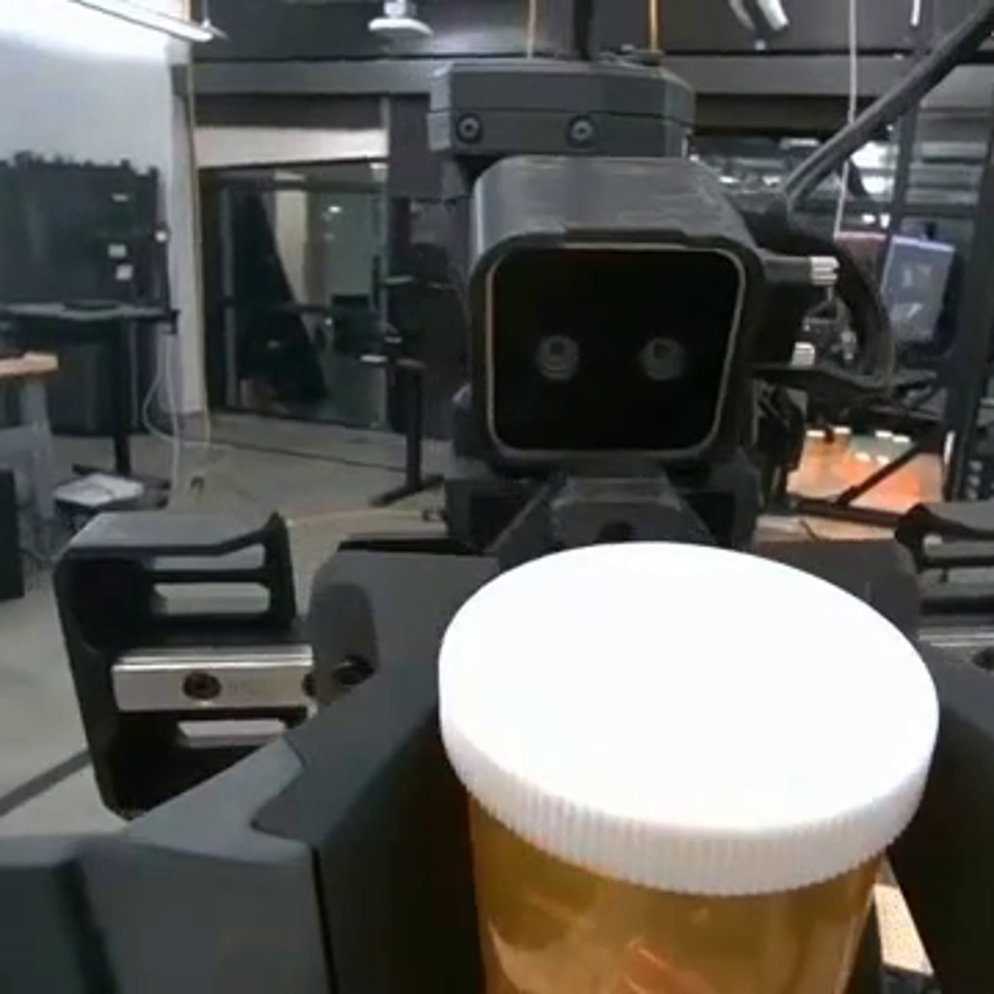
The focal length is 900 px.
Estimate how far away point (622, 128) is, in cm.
20.0
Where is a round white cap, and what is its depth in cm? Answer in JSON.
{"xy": [691, 708], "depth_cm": 7.5}
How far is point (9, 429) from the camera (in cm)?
367.8
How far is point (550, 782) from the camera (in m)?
0.067
